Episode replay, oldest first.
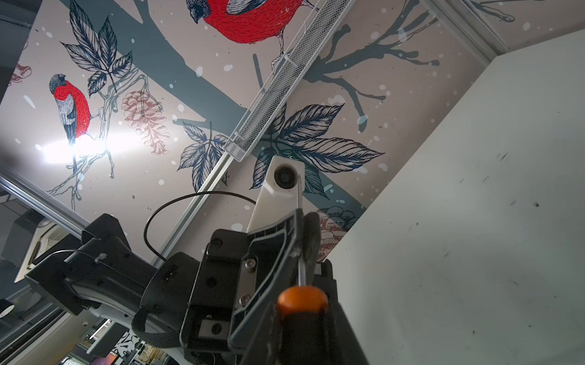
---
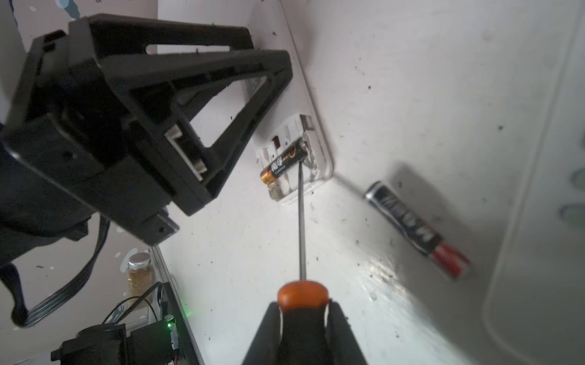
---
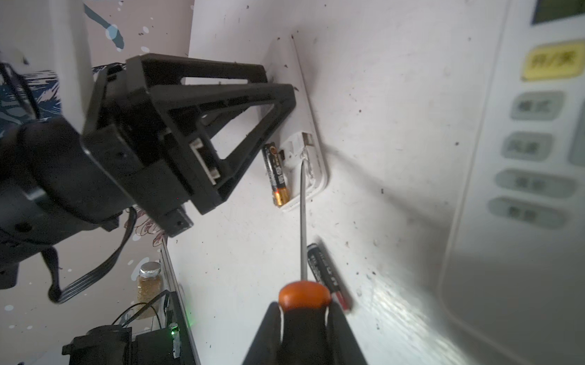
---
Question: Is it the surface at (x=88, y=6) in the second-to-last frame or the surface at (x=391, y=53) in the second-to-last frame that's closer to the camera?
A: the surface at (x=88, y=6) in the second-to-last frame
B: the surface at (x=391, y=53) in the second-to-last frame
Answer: B

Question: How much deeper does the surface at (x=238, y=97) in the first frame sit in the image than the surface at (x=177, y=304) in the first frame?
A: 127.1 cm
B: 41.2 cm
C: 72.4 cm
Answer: B

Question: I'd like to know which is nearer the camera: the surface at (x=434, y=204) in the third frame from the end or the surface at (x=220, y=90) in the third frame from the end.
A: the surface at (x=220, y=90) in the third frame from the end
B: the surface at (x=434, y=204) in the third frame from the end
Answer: B

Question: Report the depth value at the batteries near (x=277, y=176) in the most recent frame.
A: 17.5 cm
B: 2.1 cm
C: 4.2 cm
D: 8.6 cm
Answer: A

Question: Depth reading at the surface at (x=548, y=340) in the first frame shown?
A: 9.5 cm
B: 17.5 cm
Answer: B

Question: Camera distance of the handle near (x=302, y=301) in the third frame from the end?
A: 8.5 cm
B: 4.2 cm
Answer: A

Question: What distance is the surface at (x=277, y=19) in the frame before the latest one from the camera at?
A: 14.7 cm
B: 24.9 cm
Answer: A

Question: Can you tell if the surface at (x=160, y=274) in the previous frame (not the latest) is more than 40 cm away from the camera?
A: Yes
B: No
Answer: A

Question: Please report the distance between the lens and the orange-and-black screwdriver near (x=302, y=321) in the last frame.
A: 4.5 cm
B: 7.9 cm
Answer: B

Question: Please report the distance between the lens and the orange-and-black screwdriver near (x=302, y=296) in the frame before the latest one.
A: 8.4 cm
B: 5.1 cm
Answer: A

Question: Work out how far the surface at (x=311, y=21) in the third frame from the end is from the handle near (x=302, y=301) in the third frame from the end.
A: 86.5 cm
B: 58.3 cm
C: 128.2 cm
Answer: B

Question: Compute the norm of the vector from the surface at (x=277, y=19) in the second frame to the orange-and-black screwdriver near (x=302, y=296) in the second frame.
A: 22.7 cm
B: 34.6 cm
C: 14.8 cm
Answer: C

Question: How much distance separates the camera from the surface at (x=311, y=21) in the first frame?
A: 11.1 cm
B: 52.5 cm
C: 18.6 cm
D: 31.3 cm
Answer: B

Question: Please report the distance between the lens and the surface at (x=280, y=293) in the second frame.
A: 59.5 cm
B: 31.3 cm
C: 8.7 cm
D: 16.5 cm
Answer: C

